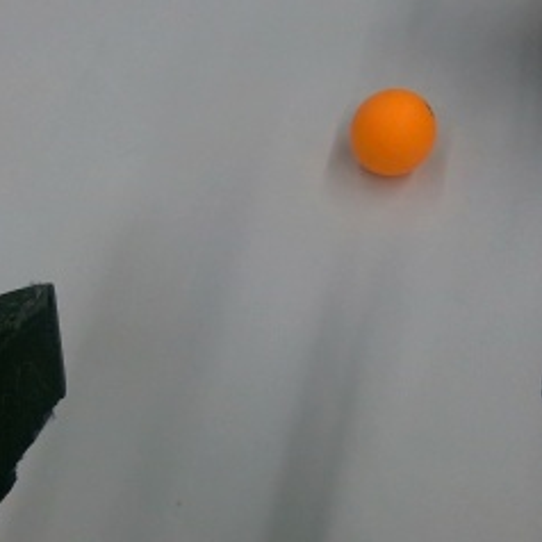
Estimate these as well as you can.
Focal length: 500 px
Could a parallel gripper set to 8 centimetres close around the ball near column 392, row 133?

Yes

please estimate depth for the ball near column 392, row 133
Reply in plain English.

Around 22.3 centimetres.

